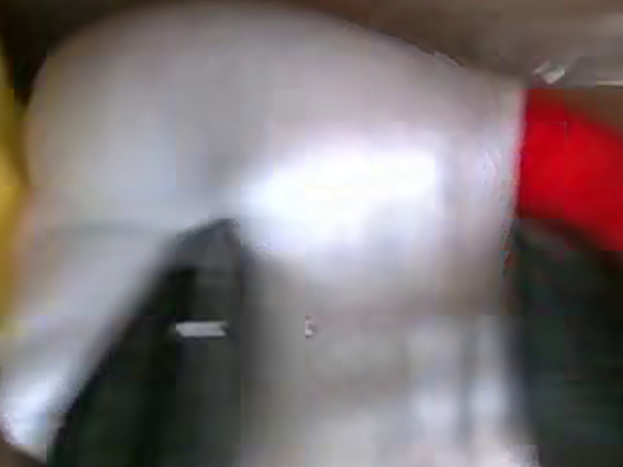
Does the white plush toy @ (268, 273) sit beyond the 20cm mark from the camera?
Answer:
Nope.
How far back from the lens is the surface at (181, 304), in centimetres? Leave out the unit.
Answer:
8.4
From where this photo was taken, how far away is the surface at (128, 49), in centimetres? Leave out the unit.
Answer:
10.4
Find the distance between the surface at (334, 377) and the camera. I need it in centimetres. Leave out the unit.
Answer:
9.7
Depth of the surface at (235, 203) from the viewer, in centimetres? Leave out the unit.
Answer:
9.9
